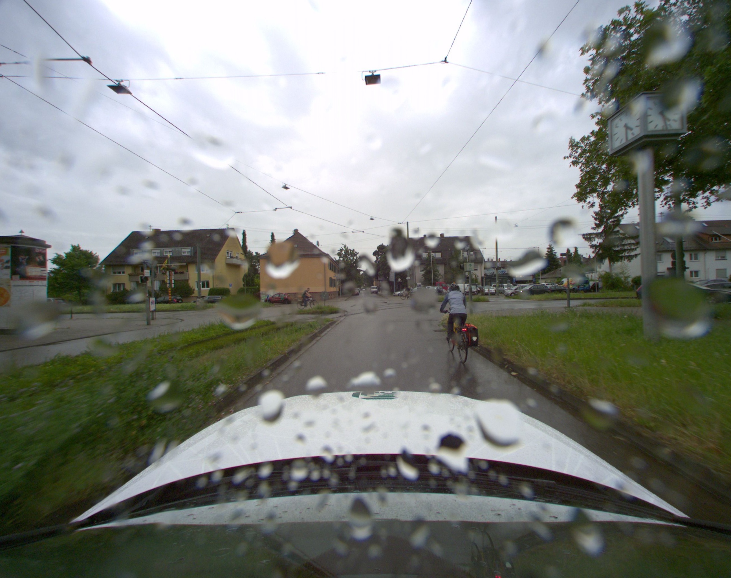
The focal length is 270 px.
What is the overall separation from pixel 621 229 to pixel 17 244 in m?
65.3

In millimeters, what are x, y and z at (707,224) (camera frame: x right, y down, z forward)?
(59395, -10938, 48283)

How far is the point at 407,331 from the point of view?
390 inches

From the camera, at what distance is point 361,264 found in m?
66.5

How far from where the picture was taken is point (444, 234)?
67715 mm

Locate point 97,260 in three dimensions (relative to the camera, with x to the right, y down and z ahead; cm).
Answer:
(-4229, -403, 4239)

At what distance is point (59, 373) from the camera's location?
504cm

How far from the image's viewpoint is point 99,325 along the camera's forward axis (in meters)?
14.9

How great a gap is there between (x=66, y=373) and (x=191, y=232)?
54.4m

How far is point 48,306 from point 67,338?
390cm

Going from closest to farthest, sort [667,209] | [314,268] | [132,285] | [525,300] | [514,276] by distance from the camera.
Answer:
[667,209], [525,300], [314,268], [132,285], [514,276]

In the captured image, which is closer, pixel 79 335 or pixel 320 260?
pixel 79 335

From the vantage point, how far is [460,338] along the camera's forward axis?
560 cm

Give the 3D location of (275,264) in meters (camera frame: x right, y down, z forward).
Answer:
(-14.39, -3.40, 41.27)

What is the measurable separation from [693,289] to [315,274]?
37627mm

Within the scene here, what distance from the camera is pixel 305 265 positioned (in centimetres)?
4146

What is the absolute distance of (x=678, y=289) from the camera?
16.7m

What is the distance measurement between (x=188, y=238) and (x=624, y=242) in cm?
7756

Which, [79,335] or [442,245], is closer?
[79,335]

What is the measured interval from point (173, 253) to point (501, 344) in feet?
176

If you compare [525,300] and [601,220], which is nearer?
[525,300]

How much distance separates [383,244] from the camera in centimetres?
6498

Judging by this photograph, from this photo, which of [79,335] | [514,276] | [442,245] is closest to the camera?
[79,335]
